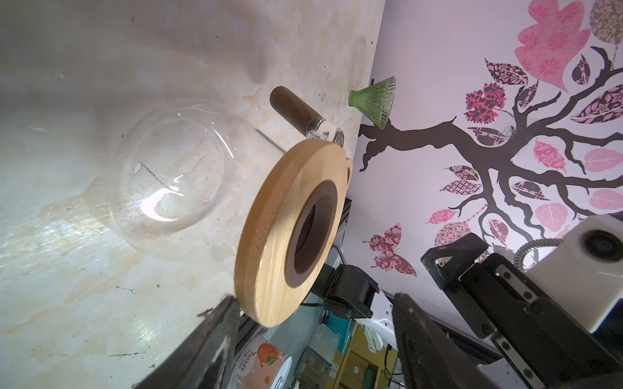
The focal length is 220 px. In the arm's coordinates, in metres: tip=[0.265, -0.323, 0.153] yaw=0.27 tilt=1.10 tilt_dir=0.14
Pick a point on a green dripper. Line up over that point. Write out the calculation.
Green dripper: at (373, 100)
Going straight down, the gripper lands at: (272, 289)
Error right in the picture ≈ 0.398 m
Error up in the picture ≈ -0.009 m, after correcting for the viewing angle (in raw pixels, the point is above the landing spot)
Picture right, in the arm's axes = (cos(yaw), sin(yaw)) = (cos(0.27), sin(0.27)) = (0.964, 0.267)
Picture up, in the arm's axes = (-sin(yaw), cos(yaw)) = (-0.267, 0.964)
Move = error right × picture right + error up × picture up = 0.398 × (0.964, 0.267) + (-0.009) × (-0.267, 0.964) = (0.386, 0.098) m
Target = tip + move = (0.265, -0.323) + (0.386, 0.098) = (0.651, -0.225) m
Length of the move = √(0.386² + 0.098²) = 0.398 m
Lined up before the move (within 0.02 m)? 0.398 ≥ 0.02, so no
